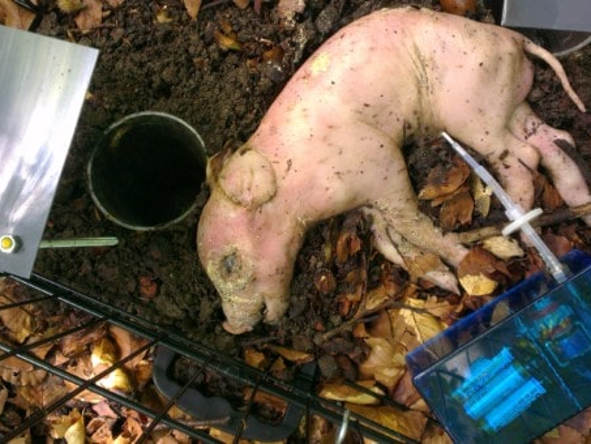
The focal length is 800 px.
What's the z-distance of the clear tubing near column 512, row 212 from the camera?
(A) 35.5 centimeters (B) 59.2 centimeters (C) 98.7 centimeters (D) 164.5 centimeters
(B)
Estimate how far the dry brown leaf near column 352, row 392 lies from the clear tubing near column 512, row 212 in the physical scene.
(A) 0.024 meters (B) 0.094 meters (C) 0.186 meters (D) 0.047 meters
(C)
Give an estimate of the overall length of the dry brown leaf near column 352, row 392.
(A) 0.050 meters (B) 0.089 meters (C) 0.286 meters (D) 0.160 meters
(A)
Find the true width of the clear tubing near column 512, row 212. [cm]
1.2 centimeters
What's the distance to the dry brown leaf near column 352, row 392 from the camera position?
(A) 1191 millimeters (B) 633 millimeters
(B)
